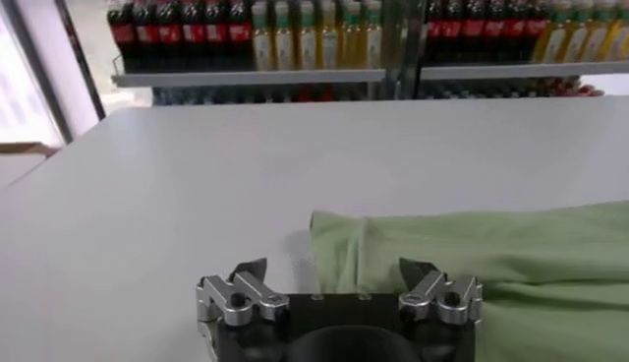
[INFO] depth of the spot at (441, 170) (mm): 398
[INFO] the spot at (414, 79) observed depth (mm): 1027
[INFO] closer to viewer the spot at (154, 331) vs the spot at (49, 215): spot at (154, 331)
